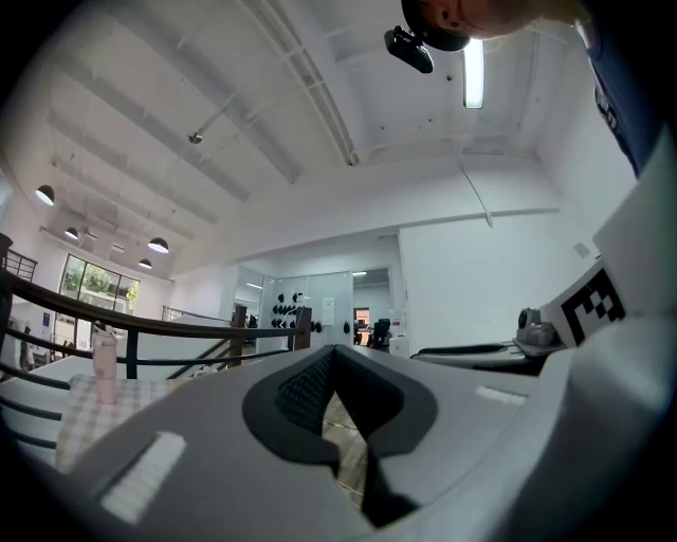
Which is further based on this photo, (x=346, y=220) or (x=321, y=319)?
(x=321, y=319)

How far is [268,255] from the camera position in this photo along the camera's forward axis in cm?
270.7

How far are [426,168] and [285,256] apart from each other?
14.512 feet

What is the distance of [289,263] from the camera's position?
191.60 inches

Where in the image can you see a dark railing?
(160, 323)

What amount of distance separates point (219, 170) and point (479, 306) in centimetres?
466.8

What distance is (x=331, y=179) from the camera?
2.427m

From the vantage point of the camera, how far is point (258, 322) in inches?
165.86

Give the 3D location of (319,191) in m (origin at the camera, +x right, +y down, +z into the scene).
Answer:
(-0.256, -1.261, 2.445)

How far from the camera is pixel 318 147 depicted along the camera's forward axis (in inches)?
89.06

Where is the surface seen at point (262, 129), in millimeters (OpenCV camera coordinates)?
(-1130, -2158, 1884)

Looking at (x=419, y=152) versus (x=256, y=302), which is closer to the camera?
(x=419, y=152)

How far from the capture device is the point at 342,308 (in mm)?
3843

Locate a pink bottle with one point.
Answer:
(102, 358)

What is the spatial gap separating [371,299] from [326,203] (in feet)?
16.753

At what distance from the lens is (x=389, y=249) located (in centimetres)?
379.2

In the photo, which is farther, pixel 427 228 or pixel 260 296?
pixel 260 296

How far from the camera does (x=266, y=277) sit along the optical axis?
15.286 ft

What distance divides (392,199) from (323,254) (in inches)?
112.37
